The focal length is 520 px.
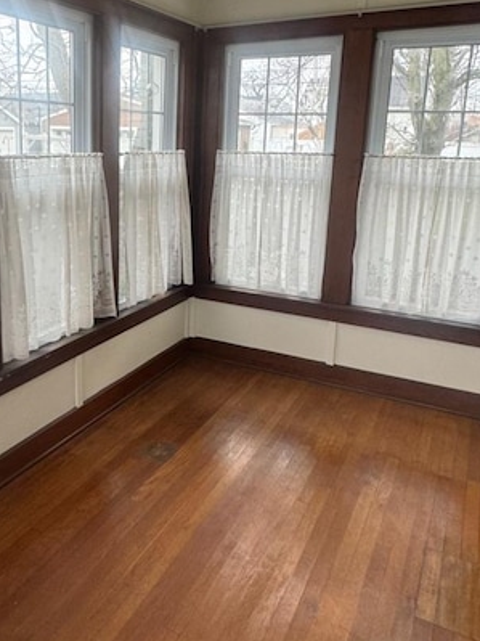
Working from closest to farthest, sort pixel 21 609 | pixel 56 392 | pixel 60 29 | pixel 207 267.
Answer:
pixel 21 609, pixel 60 29, pixel 56 392, pixel 207 267

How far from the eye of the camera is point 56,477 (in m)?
2.47

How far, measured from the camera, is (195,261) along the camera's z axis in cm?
377

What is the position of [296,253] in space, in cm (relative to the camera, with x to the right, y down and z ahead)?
(34, -48, 348)

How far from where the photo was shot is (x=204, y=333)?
3901 millimetres

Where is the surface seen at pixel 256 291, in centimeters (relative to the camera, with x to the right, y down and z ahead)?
(8, -24, 366)

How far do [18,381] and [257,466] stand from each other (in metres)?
1.22

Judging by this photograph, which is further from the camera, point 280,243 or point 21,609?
point 280,243

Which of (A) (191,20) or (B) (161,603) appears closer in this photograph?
(B) (161,603)

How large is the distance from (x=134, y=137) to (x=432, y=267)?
190 centimetres

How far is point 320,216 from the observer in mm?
3364

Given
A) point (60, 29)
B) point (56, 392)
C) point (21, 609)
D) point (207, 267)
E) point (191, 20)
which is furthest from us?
point (207, 267)

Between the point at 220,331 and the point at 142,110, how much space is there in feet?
5.45

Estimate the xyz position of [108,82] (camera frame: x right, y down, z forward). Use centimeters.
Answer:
(-69, -125, 249)

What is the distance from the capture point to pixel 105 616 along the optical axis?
6.01ft

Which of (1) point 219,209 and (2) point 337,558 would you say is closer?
(2) point 337,558

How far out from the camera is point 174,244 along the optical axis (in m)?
3.45

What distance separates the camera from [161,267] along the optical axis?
10.9 feet

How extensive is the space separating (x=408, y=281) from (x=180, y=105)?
1.81m

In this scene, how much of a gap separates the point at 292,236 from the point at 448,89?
121cm

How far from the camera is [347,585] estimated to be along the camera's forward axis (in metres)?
2.09

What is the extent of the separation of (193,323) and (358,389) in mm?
1216

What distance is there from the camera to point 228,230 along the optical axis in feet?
11.8
